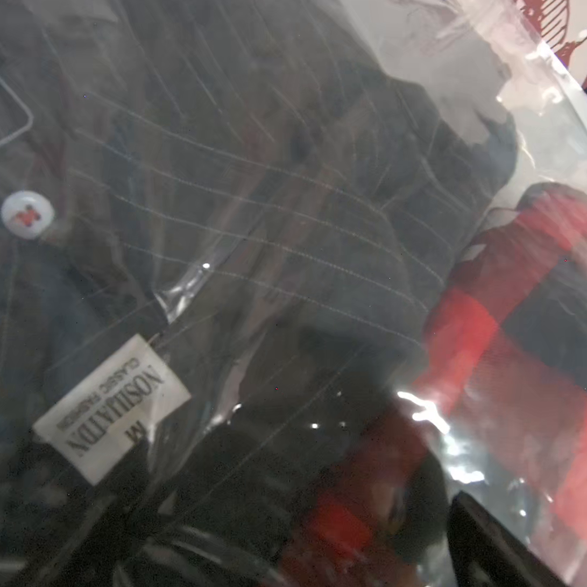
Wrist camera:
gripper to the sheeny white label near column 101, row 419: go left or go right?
left
